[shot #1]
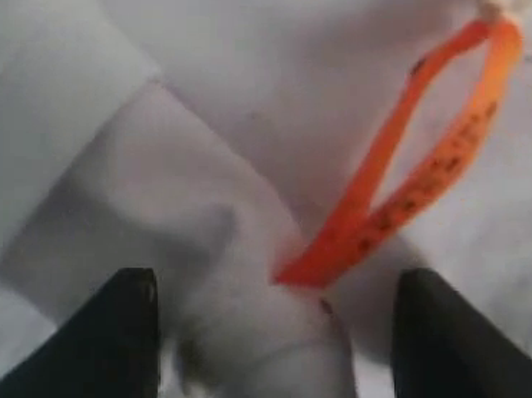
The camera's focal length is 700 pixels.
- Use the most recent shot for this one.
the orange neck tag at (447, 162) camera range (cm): 11.9
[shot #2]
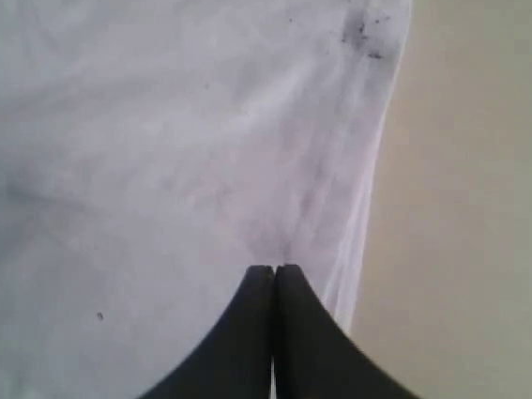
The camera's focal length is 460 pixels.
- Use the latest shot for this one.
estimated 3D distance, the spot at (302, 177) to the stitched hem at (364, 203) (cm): 2.9
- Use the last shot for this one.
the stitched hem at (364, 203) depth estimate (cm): 19.9
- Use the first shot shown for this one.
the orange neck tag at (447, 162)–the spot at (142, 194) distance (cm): 5.3
